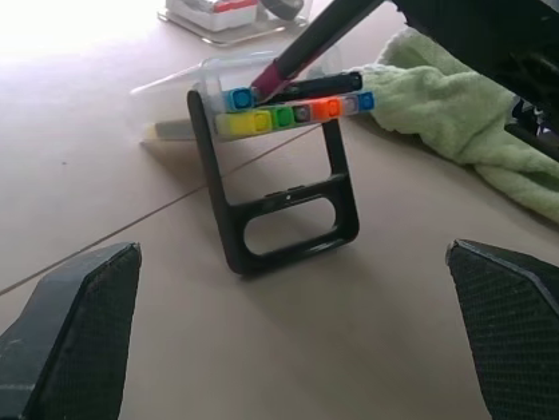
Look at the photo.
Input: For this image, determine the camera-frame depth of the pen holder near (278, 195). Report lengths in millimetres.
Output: 264 millimetres
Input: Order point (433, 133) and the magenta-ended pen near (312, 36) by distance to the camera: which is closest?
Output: the magenta-ended pen near (312, 36)
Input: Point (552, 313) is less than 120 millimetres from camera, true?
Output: yes
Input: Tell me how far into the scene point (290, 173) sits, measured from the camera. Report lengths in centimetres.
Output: 35.1 centimetres
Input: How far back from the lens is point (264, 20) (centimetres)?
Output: 54.4 centimetres
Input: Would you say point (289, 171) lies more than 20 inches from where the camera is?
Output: no
